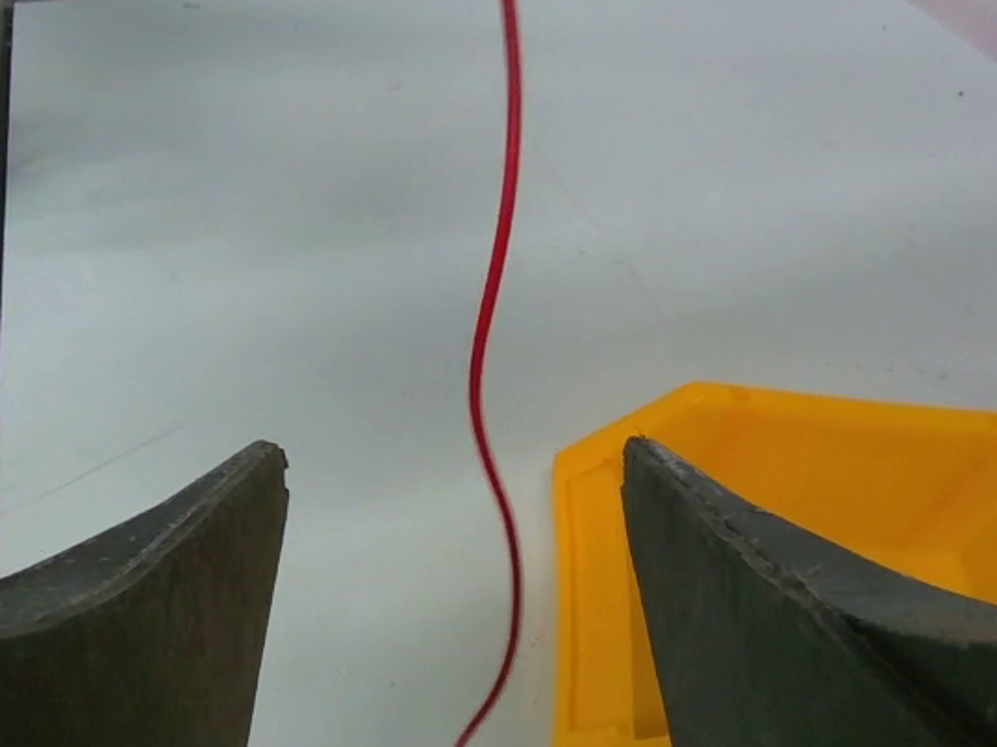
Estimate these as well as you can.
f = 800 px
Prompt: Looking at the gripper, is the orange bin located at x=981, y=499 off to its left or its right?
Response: Right.

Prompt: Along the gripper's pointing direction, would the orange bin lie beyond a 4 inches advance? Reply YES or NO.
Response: NO.

